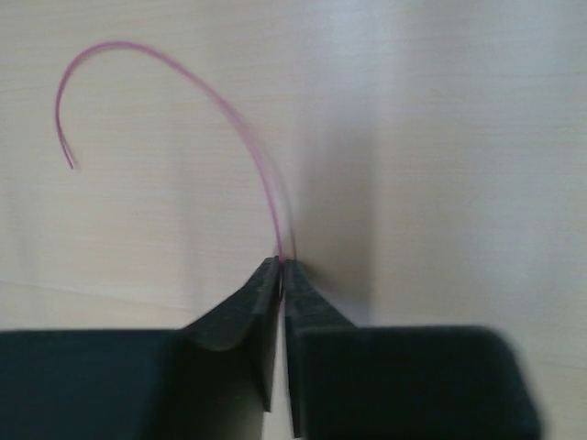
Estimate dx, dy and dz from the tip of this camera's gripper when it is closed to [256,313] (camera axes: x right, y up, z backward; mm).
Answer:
(-4, -5, 62)

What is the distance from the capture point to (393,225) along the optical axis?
0.14 meters

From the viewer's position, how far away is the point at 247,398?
0.07 m

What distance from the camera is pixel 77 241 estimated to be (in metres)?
0.19

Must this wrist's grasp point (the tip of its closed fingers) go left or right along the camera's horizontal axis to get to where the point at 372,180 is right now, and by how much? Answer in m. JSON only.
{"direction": "right", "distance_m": 0.035}

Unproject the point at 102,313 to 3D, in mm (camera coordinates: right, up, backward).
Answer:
(-106, -48, -194)

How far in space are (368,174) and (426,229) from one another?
0.098 feet

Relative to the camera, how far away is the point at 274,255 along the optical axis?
0.15 metres

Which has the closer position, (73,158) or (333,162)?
(333,162)

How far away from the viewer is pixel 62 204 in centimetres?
18.2

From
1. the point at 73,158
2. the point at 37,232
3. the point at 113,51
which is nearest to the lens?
the point at 113,51

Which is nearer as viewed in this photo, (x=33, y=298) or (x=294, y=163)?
(x=294, y=163)

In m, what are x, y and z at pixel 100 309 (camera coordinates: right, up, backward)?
(-0.107, -0.046, -0.194)

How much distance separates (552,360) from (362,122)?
4.46 inches

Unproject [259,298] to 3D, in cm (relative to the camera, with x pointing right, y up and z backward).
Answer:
(-1.0, -2.0, -9.8)

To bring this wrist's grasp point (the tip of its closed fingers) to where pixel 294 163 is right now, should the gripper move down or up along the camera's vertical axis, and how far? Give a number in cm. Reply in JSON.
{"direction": "up", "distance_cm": 4.0}

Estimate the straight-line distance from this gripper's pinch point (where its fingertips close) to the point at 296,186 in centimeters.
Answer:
3.3

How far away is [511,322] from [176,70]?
16.4 centimetres

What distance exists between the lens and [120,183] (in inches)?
6.63

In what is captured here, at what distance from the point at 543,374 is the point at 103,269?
0.20 metres

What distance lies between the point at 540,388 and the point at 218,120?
0.16m

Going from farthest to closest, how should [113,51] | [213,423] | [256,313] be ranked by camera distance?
[113,51]
[256,313]
[213,423]

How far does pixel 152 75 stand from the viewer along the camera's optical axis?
149 mm

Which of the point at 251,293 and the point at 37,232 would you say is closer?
the point at 251,293

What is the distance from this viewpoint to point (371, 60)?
0.406 feet

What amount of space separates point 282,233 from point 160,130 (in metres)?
0.07

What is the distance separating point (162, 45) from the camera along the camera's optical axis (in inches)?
5.69
